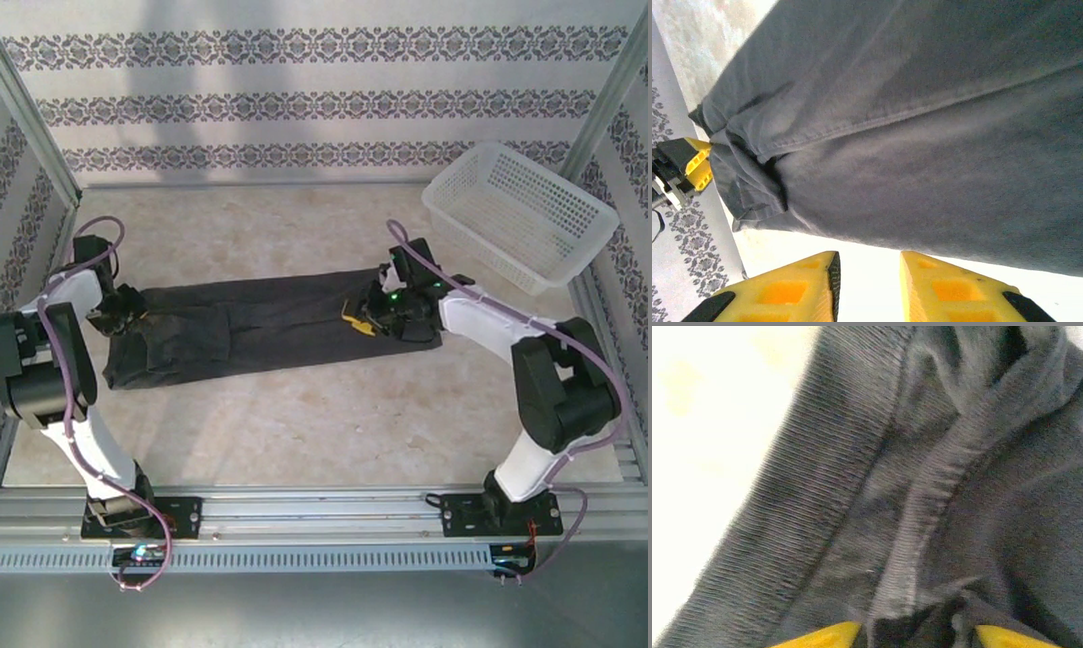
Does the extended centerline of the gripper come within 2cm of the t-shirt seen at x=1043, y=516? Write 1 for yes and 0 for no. 0
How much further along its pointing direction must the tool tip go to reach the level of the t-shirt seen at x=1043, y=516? 1.7cm
